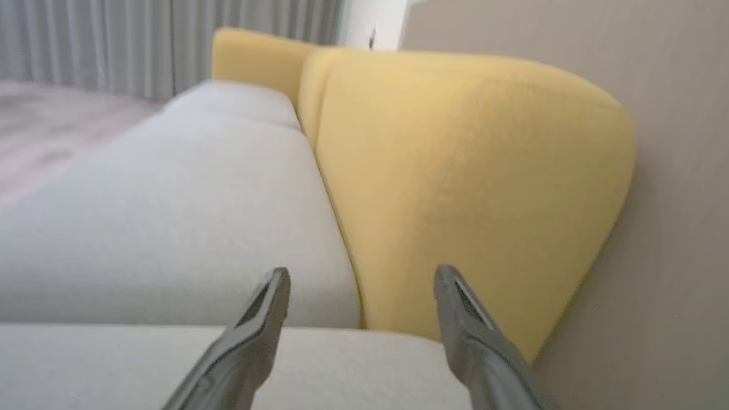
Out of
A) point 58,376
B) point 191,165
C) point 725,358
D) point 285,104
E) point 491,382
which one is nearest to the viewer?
point 491,382

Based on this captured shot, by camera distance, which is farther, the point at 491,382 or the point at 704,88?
the point at 704,88

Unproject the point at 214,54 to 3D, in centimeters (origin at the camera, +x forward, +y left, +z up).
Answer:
(244.1, 98.8, 98.1)

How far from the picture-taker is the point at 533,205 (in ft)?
1.455

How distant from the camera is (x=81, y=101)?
2566mm

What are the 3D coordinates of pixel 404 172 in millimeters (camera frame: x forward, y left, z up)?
(491, -53, 43)

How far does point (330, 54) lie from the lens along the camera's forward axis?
1.527 metres

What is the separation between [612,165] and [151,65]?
348.2 cm

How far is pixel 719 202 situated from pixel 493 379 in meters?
0.510

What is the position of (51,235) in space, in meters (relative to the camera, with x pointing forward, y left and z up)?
(0.451, 0.414, -0.039)

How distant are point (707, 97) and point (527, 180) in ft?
0.789

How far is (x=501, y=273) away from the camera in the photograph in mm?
477

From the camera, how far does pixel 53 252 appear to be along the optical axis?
0.429 metres

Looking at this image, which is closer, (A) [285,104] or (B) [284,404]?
(B) [284,404]

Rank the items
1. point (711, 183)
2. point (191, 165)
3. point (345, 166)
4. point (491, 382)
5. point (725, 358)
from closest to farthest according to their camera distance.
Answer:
point (491, 382) < point (725, 358) < point (711, 183) < point (191, 165) < point (345, 166)

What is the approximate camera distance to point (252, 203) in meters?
0.655

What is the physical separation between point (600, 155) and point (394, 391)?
14.55 inches

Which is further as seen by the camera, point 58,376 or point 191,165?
point 191,165

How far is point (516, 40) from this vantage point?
833 mm

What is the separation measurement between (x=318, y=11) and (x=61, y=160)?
2.359 metres

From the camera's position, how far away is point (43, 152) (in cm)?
158.7

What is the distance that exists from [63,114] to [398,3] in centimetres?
210.8

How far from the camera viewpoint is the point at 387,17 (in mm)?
1811
